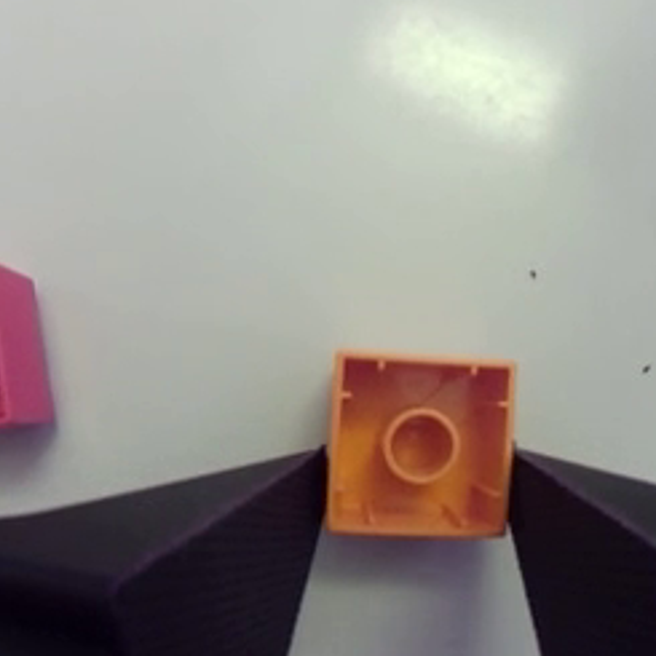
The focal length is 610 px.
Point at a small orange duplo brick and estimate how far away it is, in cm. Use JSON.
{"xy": [419, 435], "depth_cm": 9.4}
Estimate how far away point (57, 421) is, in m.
0.12
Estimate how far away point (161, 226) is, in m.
0.12
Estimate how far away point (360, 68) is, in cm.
13.5
